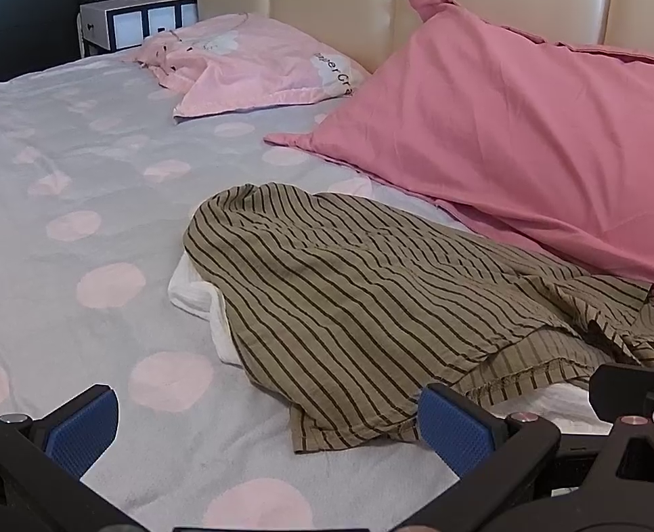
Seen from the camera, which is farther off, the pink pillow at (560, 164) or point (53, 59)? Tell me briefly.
Point (53, 59), by depth.
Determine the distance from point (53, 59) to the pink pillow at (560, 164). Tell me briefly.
Roughly 2329 millimeters in a straight line.
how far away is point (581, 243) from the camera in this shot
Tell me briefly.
Maybe 482 millimeters.
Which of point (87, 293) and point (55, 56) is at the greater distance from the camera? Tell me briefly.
Point (55, 56), by depth.
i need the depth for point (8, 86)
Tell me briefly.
Estimated at 1133 millimeters.
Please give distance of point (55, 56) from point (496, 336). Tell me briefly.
I'd say 2428 millimeters.
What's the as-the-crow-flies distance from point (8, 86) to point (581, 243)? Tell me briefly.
I get 1418 millimeters.
